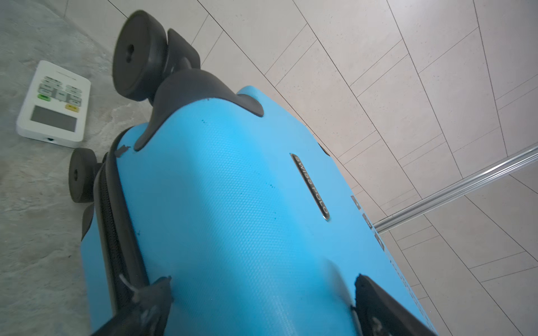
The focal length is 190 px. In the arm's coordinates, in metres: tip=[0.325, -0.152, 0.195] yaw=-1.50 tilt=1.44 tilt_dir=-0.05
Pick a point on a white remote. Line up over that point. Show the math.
White remote: pixel (53, 104)
Where the gripper would land: (258, 286)
Error right in the image ≈ -0.210 m
Error up in the image ≈ 0.212 m
Image right, in the arm's axes = (cos(yaw), sin(yaw)) = (cos(-1.50), sin(-1.50)) = (0.071, -0.997)
Image up, in the arm's axes = (-sin(yaw), cos(yaw)) = (0.997, 0.071)
Move = error right × image right + error up × image up = -0.210 × (0.071, -0.997) + 0.212 × (0.997, 0.071) = (0.196, 0.224) m
Target = tip + move = (0.325, -0.152) + (0.196, 0.224) = (0.521, 0.072) m
Distance to move = √(0.196² + 0.224²) = 0.298 m
Lined up before the move (within 0.02 m)? 0.298 ≥ 0.02, so no
